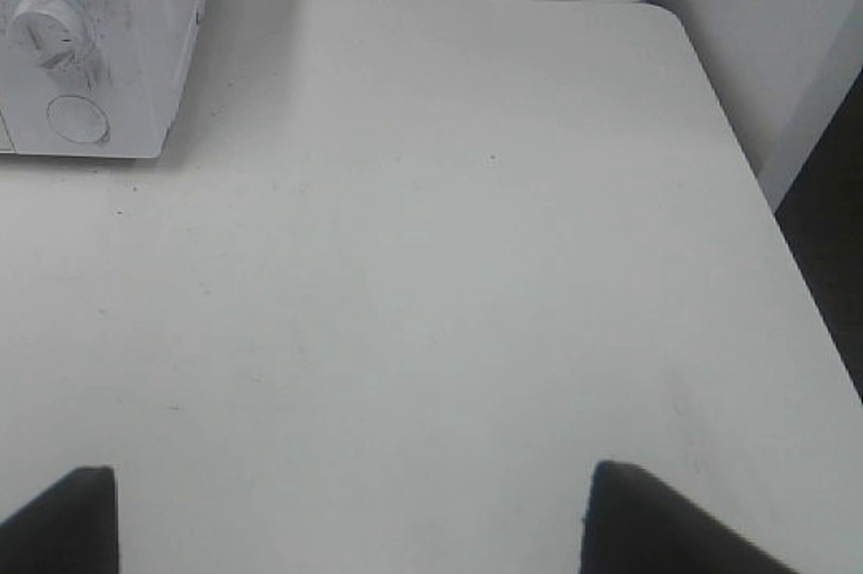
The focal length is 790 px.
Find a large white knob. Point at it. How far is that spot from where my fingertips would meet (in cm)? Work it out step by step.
Where the fingertips would meet: pixel (353, 521), depth ≈ 12.0 cm
Large white knob: pixel (50, 27), depth ≈ 42.7 cm
Ahead = object depth − fingertip depth = 42.7 − 12.0 = 30.7 cm
Right of the fingertips ≈ -16.1 cm
Down from the fingertips ≈ -18.4 cm
Straight-line distance = √(ahead² + right² + down²) = √(30.7² + (-16.1)² + (-18.4)²) = 39.2 cm
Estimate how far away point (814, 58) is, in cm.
52.6
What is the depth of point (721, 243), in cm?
50.5
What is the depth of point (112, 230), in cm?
49.5
